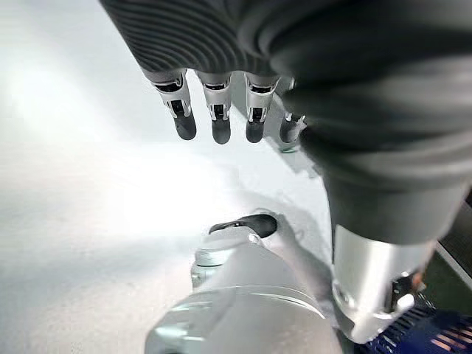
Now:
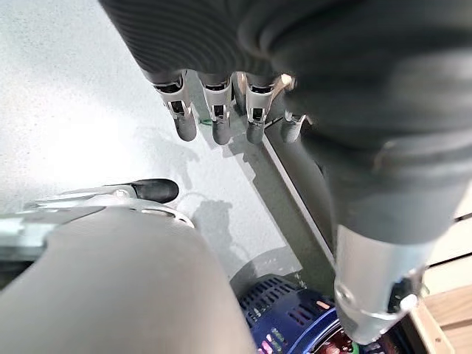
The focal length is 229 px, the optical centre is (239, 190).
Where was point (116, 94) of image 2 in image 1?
[216, 147]
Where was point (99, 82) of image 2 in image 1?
[203, 141]
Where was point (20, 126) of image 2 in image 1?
[154, 189]
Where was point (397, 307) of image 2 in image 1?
on the gripper
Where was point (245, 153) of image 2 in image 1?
hidden
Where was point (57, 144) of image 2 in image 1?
[180, 197]
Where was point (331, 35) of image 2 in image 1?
on the gripper
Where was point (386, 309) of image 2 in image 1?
on the gripper
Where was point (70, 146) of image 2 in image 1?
[190, 197]
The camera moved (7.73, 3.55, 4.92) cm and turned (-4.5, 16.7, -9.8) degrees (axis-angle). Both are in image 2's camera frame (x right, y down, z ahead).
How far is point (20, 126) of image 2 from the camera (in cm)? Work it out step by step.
Match in image 1: (154, 189)
Lens distortion: small
With the camera's turn undone = (154, 189) rotated by (4.5, -16.7, 9.8) degrees = (69, 146)
Parallax in x = 69 - 20 = 49 px
Pixels from centre = 69 - 239 = -170 px
Depth = (focal length * move right - pixels from centre * move ahead) / parallax = (229 * 7.73 - (-170) * 4.92) / 49 = (1770.17 - (-836.4)) / 49 = 2606.57 / 49 = 53.2 cm
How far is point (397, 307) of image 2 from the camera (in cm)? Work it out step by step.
Match in image 1: it moves with the camera, so can't triangulate
Estimated depth ≈ 7.2 cm
